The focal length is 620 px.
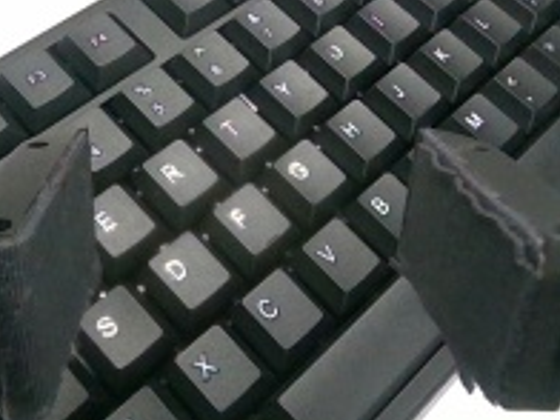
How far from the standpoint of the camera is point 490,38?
7.01 inches

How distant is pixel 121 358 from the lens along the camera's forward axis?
11.9 cm

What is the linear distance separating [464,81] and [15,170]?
124 mm

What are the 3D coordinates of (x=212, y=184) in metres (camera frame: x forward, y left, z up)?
(0.140, 0.015, 0.006)

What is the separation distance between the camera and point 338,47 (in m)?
0.166

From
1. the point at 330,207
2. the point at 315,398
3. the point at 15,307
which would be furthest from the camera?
the point at 330,207

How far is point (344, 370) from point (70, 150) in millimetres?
73

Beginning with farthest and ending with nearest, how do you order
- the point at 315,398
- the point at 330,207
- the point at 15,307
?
the point at 330,207, the point at 315,398, the point at 15,307

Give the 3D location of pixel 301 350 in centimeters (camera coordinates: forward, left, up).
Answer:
(13.1, -0.4, -3.0)

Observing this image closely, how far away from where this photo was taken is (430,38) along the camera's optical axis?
0.181m

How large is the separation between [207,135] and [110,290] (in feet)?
0.142

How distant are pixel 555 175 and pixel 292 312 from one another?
0.261ft

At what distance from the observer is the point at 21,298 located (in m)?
0.070

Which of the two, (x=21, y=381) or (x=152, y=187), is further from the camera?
(x=152, y=187)

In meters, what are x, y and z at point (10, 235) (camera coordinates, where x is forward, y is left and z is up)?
(0.069, 0.032, -0.003)

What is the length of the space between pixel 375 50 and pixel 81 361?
11.1cm

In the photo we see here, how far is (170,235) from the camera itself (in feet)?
0.449

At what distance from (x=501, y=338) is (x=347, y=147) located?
7.9cm

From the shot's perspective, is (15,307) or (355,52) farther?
(355,52)

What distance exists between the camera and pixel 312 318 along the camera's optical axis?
13.2 centimetres

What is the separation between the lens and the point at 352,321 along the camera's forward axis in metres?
0.137

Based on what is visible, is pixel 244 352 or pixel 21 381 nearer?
pixel 21 381

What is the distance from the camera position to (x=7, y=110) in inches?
5.55
